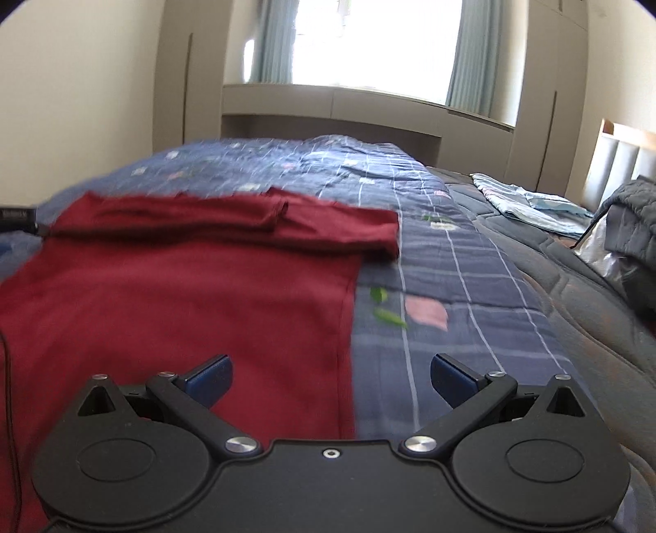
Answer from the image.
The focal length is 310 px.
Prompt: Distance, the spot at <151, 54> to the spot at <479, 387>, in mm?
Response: ~2382 millimeters

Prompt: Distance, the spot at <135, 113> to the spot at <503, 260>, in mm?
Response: ~2139 millimeters

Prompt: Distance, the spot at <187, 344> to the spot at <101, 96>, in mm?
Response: ~1864 millimeters

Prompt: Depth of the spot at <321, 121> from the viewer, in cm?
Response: ~177.1 centimeters

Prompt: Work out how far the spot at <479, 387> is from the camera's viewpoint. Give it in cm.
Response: ~9.0 centimeters

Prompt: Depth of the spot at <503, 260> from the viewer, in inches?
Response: ~13.8 inches

